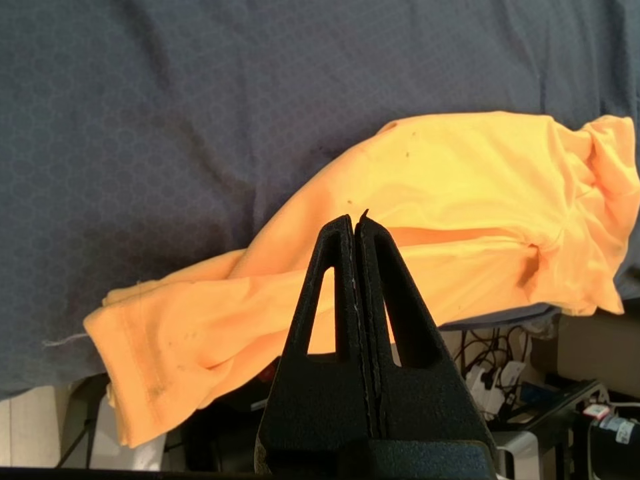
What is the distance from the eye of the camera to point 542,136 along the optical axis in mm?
380

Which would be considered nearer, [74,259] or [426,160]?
[74,259]

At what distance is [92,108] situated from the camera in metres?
0.179

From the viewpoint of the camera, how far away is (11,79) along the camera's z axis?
6.38 inches

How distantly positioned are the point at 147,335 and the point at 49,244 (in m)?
0.059

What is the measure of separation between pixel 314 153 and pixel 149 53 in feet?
0.329

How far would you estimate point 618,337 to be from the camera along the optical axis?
4.082 feet

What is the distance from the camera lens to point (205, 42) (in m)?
0.204

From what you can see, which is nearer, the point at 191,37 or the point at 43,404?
the point at 191,37

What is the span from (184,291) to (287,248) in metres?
0.064

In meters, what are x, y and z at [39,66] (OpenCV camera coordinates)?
(-0.109, -0.068, 0.166)

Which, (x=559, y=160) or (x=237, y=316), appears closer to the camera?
(x=237, y=316)

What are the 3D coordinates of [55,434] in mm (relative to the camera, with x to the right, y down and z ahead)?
(-428, 314, 682)

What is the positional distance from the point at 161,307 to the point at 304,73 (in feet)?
0.484

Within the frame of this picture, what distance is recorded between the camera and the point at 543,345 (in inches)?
56.53

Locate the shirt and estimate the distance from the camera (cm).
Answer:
(421, 219), 29.0 cm

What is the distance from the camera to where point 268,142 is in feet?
0.757

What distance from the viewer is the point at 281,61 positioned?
0.757 ft
